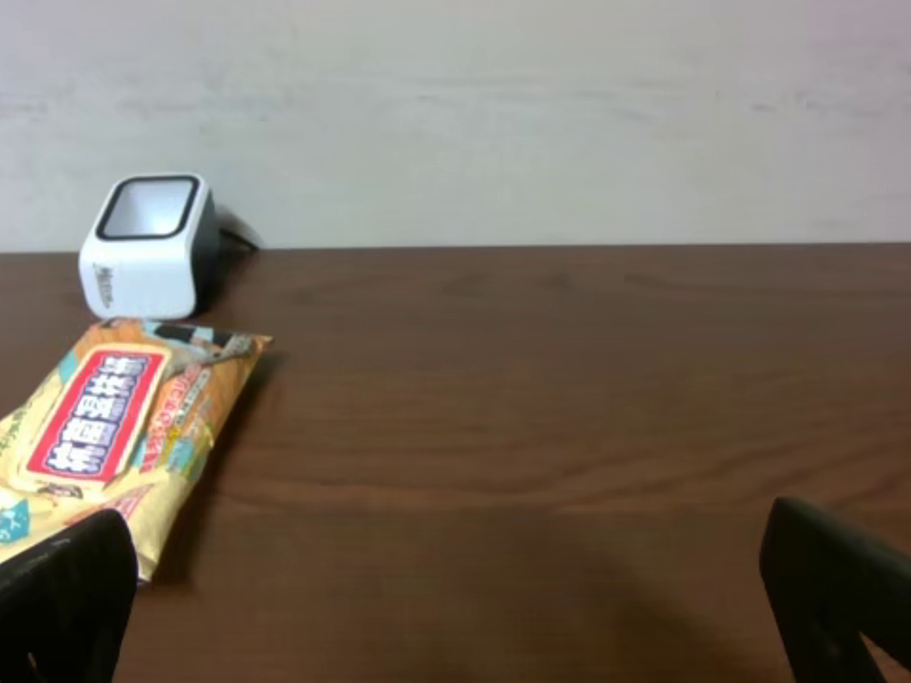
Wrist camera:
How far must I translate sideways so my jaws align with the packet?
Answer:
left by 0.166m
What is the remaining forward travel for the fingers to reach the packet?
Answer:
about 0.181m
